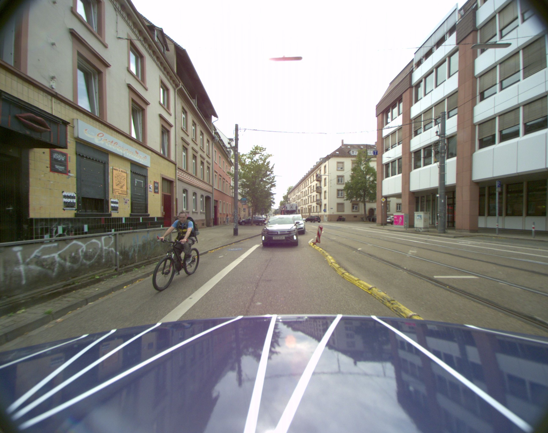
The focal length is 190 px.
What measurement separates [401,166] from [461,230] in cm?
1331

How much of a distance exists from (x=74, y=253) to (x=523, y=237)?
21.0 m

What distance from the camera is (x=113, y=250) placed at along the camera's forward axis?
4582mm

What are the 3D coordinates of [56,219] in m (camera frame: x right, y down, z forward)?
(-7.03, 0.02, 6.18)

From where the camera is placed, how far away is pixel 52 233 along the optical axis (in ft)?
19.5

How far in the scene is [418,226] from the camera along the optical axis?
54.0 ft

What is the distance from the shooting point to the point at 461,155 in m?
14.6

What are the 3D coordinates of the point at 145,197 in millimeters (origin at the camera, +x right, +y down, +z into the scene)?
(-7251, -1204, 10775)

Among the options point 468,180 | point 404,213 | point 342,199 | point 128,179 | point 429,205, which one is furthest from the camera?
point 342,199

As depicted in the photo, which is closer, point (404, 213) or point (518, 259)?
point (518, 259)

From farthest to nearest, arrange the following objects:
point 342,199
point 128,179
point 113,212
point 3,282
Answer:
1. point 342,199
2. point 128,179
3. point 113,212
4. point 3,282

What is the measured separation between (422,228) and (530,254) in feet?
26.5

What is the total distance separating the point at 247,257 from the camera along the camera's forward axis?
7615mm

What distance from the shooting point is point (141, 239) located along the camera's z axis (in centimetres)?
544

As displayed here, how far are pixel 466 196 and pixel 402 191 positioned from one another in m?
7.07

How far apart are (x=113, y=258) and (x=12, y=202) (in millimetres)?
3575

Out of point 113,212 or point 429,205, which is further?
point 429,205

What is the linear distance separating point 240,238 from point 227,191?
2224 cm

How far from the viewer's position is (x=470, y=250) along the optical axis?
8.64 meters

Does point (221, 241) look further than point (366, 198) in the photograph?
No

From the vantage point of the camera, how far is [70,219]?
6626mm

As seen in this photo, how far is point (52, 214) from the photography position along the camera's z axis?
610 cm

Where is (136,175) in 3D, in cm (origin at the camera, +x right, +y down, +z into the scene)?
(-720, -226, 1000)
